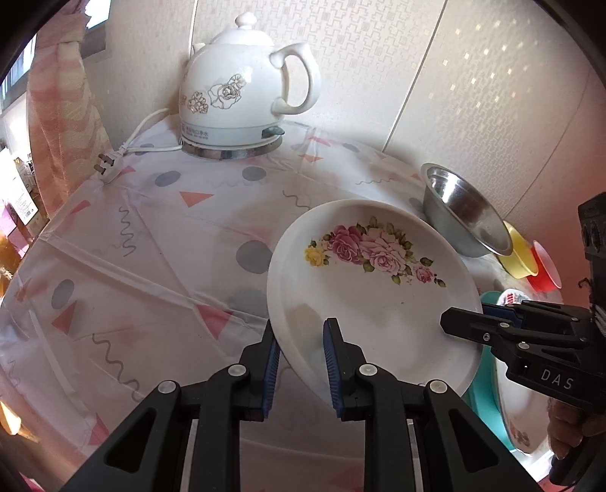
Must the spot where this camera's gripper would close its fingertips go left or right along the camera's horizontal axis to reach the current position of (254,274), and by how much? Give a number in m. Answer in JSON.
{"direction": "left", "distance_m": 0.035}

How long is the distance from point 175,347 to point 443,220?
0.968ft

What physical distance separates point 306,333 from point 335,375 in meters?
0.048

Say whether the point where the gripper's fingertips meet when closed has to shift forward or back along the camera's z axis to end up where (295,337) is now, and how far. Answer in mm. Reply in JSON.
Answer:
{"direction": "back", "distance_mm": 18}

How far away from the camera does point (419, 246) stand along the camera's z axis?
6.84 inches

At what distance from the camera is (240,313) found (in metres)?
0.155

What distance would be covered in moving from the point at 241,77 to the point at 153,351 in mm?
269

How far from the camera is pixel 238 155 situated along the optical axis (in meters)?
0.263

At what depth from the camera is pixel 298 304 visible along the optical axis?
133mm

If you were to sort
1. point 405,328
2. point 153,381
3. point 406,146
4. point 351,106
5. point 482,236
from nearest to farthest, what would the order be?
point 153,381
point 405,328
point 482,236
point 351,106
point 406,146

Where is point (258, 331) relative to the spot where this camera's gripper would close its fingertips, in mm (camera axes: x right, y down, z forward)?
(-29, 10, 20)

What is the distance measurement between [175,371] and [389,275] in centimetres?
16.2

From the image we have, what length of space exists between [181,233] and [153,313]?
0.076 m

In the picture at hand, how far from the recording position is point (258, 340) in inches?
5.77

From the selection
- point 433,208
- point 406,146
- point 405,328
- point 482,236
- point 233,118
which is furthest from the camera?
point 406,146

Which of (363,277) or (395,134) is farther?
(395,134)

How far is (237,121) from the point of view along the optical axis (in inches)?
8.90

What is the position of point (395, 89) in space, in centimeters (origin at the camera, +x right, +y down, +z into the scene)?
(15.9, -29.5, 28.6)

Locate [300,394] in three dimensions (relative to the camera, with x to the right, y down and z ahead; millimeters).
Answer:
(-1, 83, 132)

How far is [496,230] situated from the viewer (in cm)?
26.3

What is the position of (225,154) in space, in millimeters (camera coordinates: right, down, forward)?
(-95, -137, 258)

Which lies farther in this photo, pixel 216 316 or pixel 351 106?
pixel 351 106

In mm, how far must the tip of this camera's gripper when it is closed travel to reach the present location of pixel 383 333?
55

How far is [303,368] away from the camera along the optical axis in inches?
3.82

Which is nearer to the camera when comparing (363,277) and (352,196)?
(363,277)

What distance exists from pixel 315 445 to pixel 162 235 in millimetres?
200

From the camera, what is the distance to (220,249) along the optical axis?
0.596ft
